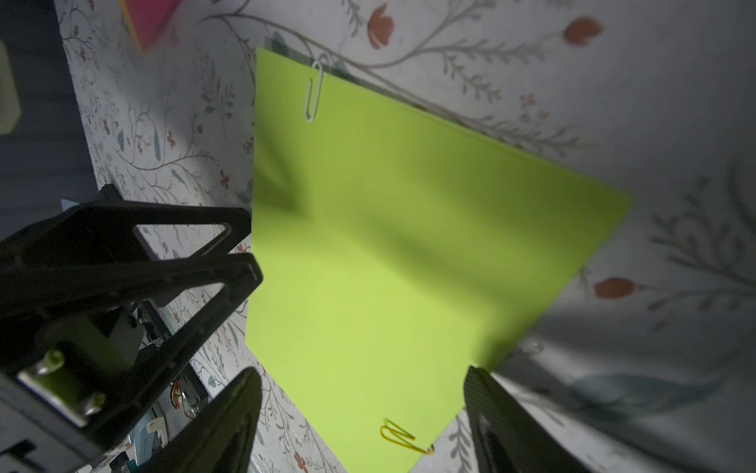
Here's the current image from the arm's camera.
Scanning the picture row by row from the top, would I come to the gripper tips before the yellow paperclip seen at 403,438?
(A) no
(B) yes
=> B
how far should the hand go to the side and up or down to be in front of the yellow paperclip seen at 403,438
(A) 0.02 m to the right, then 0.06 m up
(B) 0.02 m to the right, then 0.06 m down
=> B
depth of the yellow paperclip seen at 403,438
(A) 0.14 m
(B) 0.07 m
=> A
